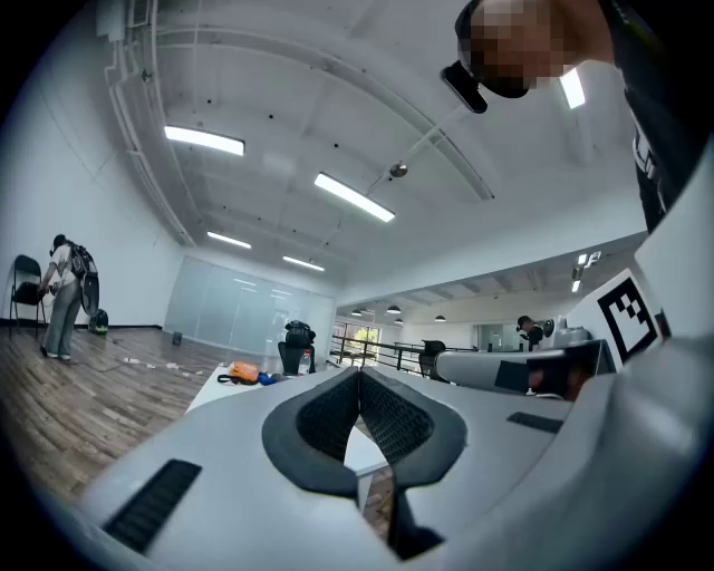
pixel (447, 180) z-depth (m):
2.48
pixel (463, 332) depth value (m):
4.36
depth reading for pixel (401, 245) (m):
4.03
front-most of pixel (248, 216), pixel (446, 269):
pixel (446, 269)
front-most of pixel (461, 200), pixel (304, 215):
pixel (461, 200)
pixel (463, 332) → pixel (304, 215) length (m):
5.54
